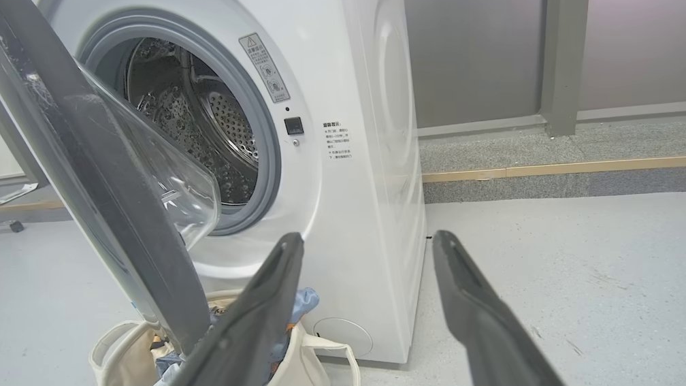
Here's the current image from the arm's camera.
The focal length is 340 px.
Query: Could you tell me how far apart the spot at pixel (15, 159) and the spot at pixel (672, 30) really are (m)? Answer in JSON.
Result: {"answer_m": 3.203}
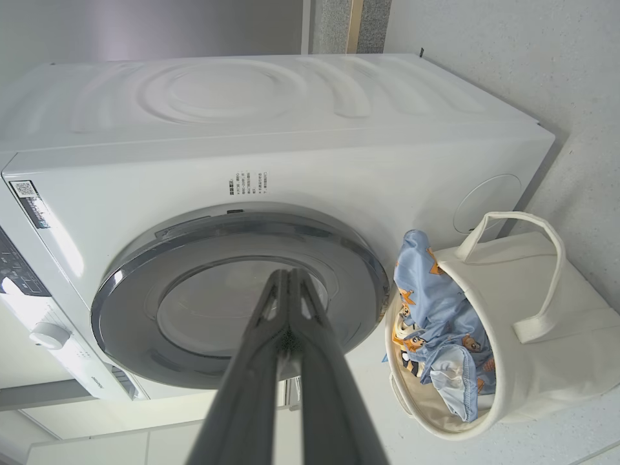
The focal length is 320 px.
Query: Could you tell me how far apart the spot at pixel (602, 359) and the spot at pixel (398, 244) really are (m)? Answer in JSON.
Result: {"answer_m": 0.278}
